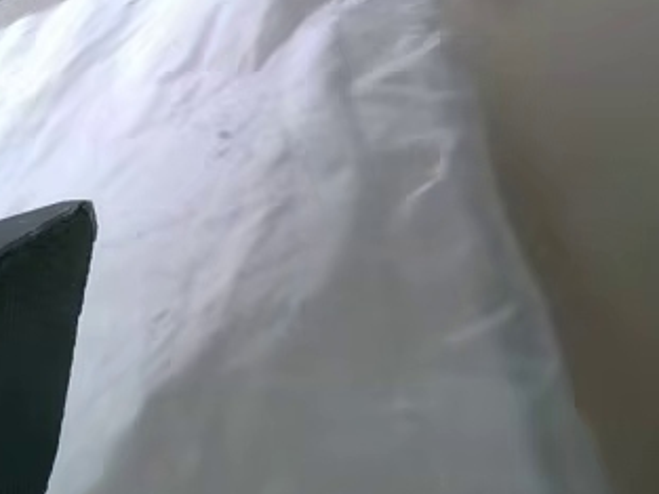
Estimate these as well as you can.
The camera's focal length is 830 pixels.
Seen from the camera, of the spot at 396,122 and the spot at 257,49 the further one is the spot at 257,49.
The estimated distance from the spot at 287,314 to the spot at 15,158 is 3 in.
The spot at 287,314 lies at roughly 4 in from the camera.
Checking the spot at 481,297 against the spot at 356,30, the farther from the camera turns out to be the spot at 356,30.
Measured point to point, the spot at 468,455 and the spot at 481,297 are 1 in apart.
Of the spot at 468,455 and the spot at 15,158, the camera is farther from the spot at 15,158.
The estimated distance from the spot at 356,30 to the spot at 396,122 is 1 in.
